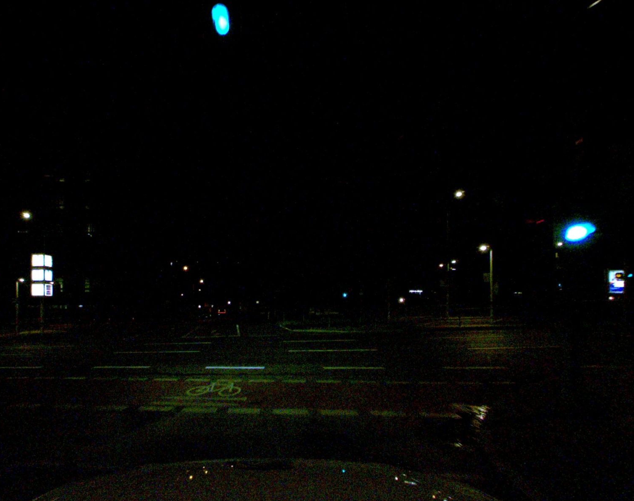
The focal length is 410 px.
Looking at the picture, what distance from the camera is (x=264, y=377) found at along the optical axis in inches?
343

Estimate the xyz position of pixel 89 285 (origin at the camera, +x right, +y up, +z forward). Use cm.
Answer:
(-3553, -510, 5927)

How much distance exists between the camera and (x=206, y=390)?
712 centimetres

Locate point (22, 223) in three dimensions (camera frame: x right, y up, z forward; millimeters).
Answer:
(-40967, 4065, 52420)

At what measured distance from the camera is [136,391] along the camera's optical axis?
22.3ft

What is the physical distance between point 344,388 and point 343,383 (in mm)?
403

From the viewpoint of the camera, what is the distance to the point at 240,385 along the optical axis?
766 cm

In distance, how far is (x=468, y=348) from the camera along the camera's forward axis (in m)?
14.3

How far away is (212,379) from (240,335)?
41.0 feet

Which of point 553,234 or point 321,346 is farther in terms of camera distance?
point 321,346

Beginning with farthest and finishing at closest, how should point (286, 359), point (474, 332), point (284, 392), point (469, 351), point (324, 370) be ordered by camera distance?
point (474, 332)
point (469, 351)
point (286, 359)
point (324, 370)
point (284, 392)

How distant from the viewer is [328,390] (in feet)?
24.3

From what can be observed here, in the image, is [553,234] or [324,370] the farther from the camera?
[324,370]

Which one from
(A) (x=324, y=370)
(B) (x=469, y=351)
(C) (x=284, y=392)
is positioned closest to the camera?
(C) (x=284, y=392)

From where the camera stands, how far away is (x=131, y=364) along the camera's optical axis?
10199mm

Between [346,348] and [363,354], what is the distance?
157cm

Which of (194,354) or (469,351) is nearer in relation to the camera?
(194,354)

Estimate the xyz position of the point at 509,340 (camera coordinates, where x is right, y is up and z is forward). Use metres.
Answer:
(6.99, -3.36, 16.23)

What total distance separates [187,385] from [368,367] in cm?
472

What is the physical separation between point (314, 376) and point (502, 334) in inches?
476

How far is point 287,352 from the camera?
42.8 ft

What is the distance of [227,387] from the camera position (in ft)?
24.3

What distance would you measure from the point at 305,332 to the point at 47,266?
48.5 feet
